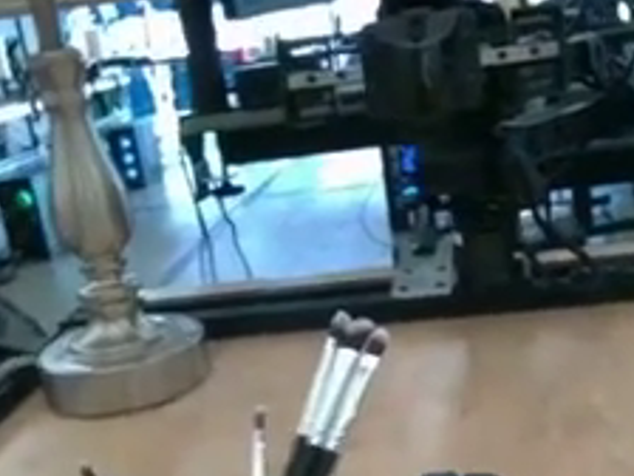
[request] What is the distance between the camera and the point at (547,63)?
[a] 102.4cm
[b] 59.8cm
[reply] [b]
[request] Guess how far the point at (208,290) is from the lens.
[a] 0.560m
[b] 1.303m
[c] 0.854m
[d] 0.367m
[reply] [c]
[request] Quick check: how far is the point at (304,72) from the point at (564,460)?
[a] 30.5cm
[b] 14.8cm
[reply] [a]
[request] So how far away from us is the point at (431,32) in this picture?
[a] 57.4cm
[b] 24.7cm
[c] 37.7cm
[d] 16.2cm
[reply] [a]
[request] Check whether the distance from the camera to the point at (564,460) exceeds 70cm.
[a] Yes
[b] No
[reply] [b]
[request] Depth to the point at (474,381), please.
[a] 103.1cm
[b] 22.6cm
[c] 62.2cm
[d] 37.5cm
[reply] [c]
